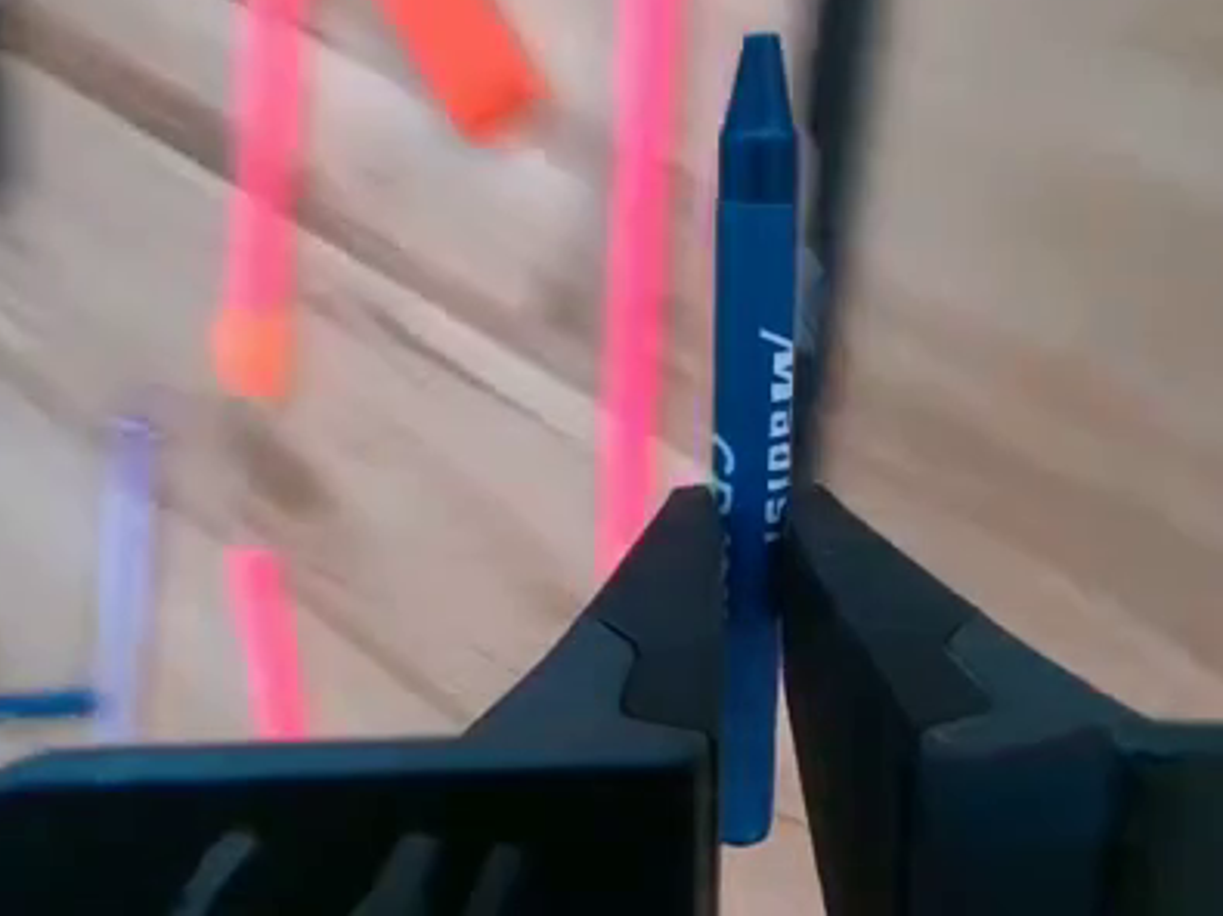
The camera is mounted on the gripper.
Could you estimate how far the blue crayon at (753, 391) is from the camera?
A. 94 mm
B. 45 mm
A

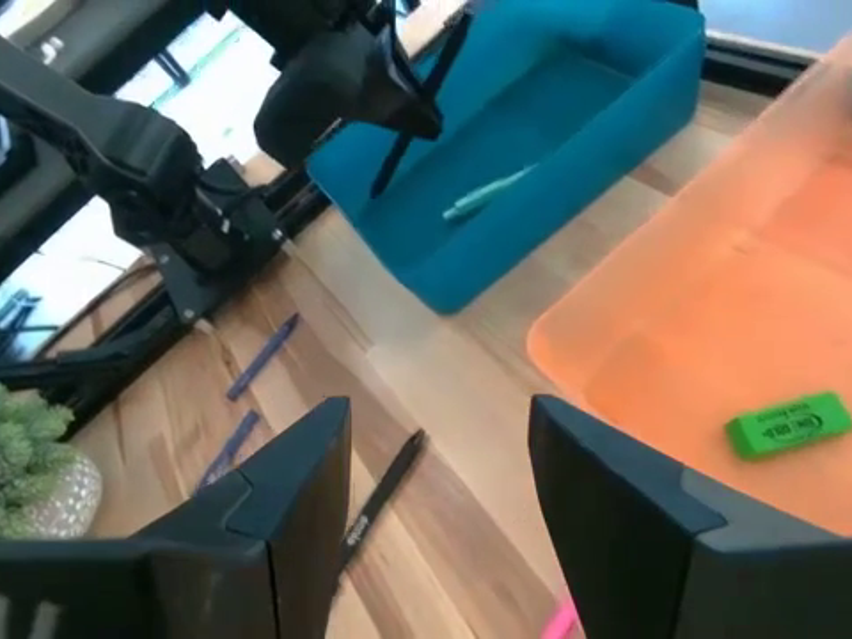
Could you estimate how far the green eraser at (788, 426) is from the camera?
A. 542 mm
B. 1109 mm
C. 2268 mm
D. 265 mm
D

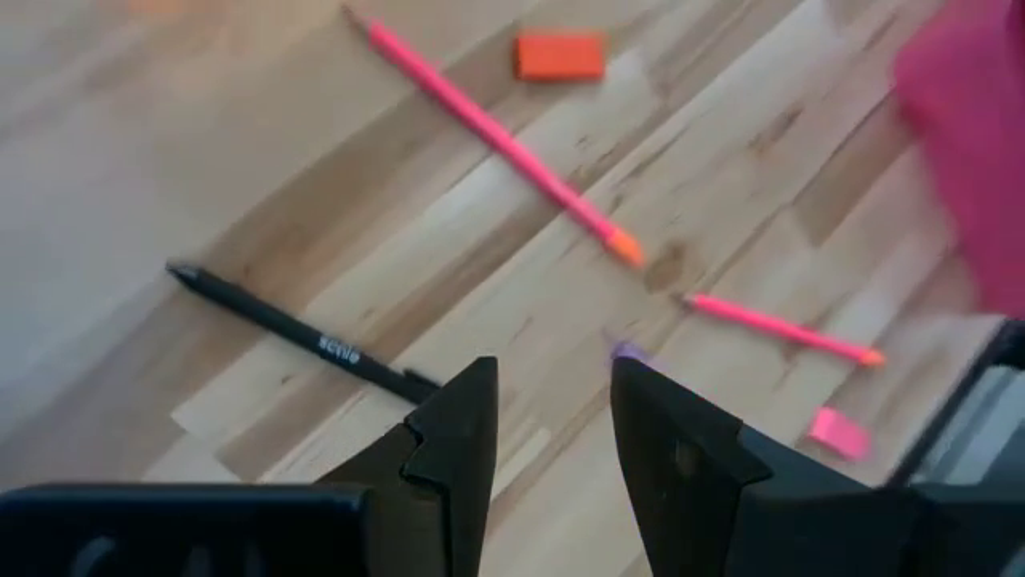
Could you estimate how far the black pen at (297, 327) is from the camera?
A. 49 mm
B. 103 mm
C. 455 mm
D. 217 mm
D

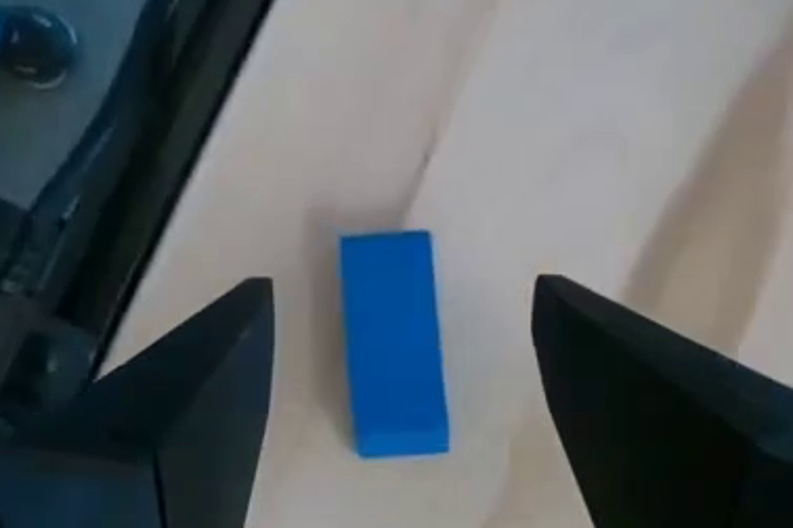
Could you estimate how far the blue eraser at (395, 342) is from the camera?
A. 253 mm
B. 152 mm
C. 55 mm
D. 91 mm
B

